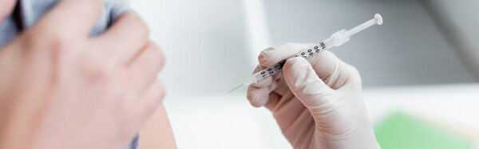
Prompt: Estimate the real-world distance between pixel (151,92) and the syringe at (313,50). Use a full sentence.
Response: The syringe at (313,50) lies at a distance from pixel (151,92) of about 16.0 cm.

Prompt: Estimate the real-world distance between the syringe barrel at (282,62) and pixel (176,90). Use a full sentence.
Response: Pixel (176,90) lies at a distance from the syringe barrel at (282,62) of about 13.6 cm.

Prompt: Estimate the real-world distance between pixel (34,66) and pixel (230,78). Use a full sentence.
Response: Pixel (230,78) lies at a distance from pixel (34,66) of about 29.4 cm.

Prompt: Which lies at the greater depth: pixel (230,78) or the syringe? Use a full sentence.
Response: Looking at pixel (230,78) and the syringe, the one further back is pixel (230,78).

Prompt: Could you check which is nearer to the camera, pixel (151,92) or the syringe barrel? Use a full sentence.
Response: From the camera's viewpoint, the closer of pixel (151,92) and the syringe barrel is pixel (151,92).

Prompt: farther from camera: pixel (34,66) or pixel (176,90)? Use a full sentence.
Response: As for pixel (34,66) and pixel (176,90), the farther away is pixel (176,90).

